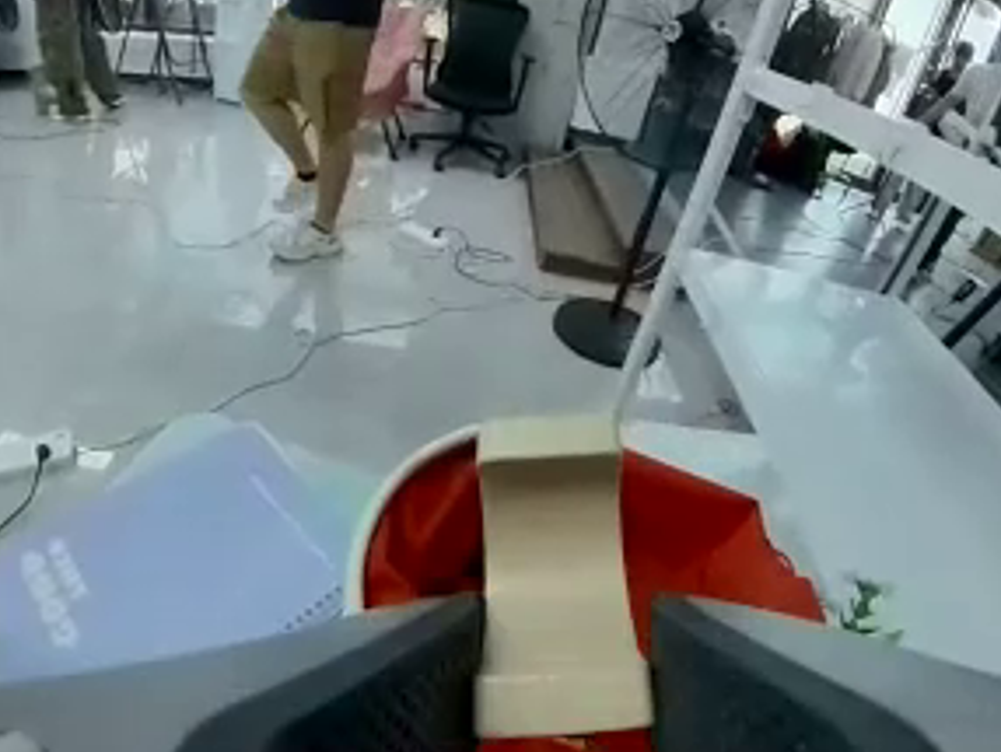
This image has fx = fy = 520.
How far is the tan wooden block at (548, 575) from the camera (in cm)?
10.4
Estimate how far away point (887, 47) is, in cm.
367.3
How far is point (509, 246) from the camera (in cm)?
240.4
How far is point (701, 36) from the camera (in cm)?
138.0
